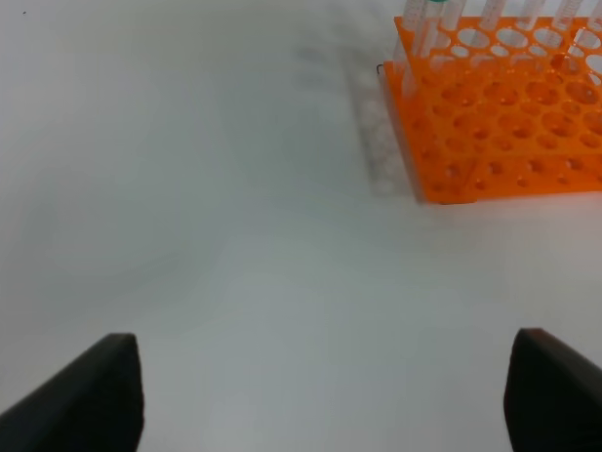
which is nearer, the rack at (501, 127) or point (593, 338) Point (593, 338).
